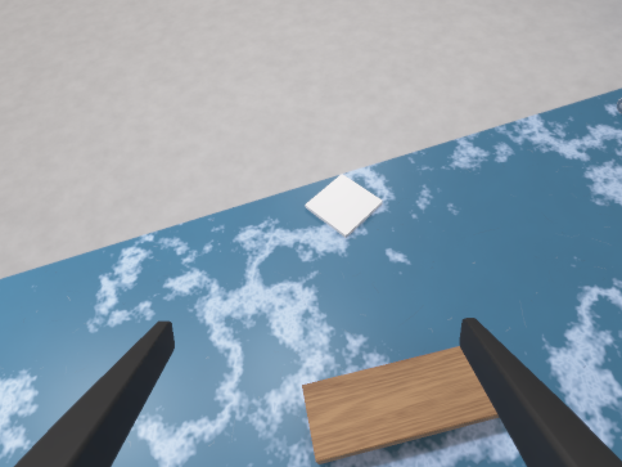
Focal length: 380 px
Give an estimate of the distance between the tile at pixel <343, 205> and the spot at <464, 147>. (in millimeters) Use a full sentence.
From the tile at pixel <343, 205> to the spot at <464, 147> it is 135 mm.
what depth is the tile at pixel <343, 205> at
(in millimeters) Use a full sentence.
The depth of the tile at pixel <343, 205> is 329 mm.
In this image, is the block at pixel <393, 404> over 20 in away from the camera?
nope
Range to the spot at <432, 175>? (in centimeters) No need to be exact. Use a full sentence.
Relative to the camera, the spot at <432, 175> sits at a depth of 34 cm.
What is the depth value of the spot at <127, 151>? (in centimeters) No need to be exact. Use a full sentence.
In this image, the depth of the spot at <127, 151> is roughly 139 cm.
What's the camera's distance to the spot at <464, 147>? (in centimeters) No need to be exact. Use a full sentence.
The spot at <464, 147> sits 36 cm from the camera.
